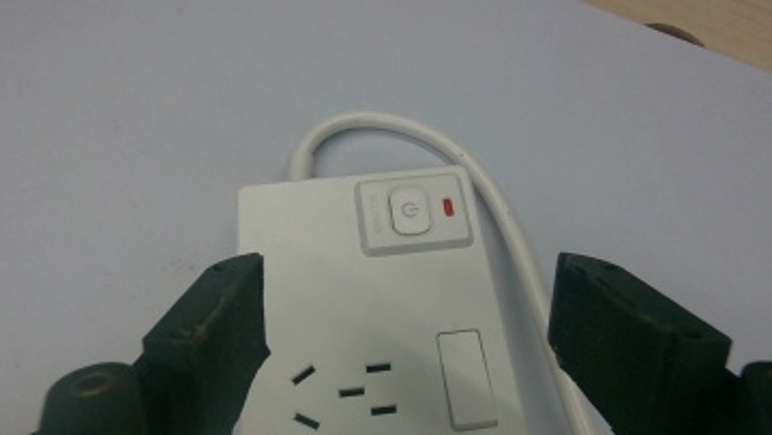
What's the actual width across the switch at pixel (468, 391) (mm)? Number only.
13

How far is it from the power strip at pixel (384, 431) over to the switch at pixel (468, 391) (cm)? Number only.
3

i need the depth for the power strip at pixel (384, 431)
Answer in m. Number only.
0.14

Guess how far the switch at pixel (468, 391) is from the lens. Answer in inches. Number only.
6

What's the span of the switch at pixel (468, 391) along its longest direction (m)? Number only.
0.03

